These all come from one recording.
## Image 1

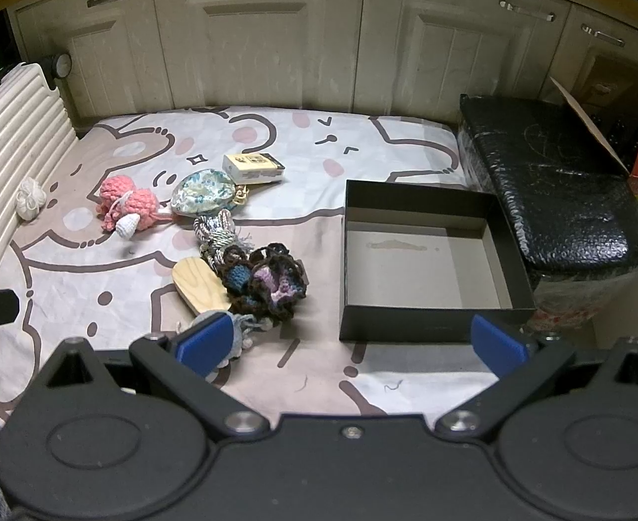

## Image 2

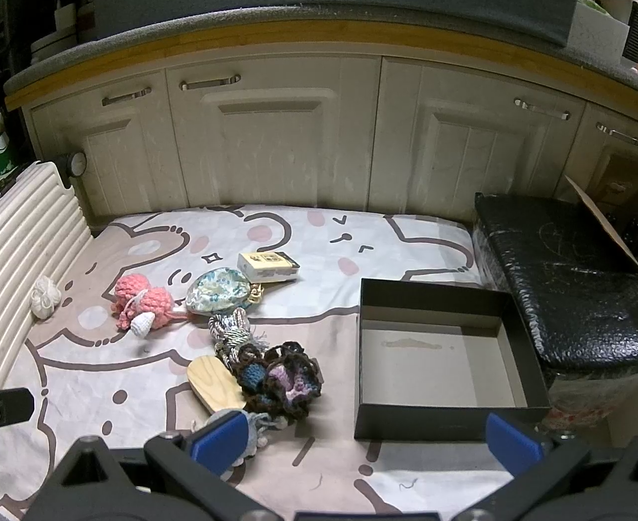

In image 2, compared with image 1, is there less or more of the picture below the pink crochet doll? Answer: less
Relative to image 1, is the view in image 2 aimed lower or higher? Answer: higher
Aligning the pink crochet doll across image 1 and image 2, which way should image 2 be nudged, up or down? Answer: up
